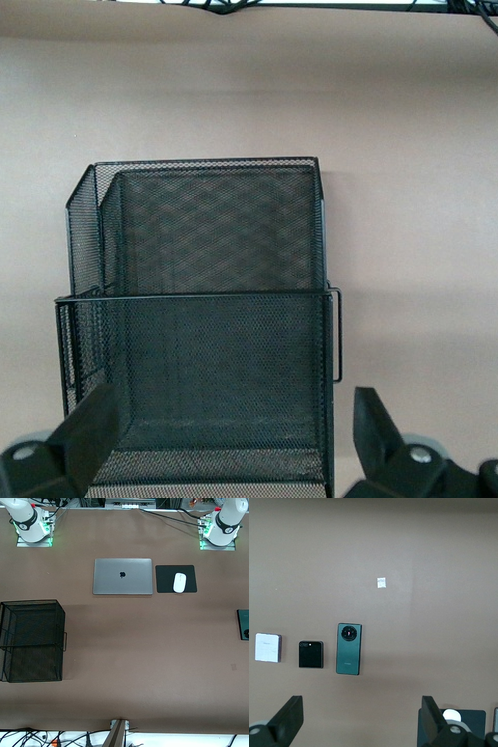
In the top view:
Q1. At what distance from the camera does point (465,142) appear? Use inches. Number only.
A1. 19

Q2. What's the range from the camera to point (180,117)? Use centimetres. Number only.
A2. 50

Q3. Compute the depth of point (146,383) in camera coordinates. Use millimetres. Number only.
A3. 515

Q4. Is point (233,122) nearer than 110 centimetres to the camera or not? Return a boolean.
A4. true

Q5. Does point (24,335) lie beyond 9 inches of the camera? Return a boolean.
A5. true

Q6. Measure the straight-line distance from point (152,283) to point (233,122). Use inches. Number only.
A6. 9

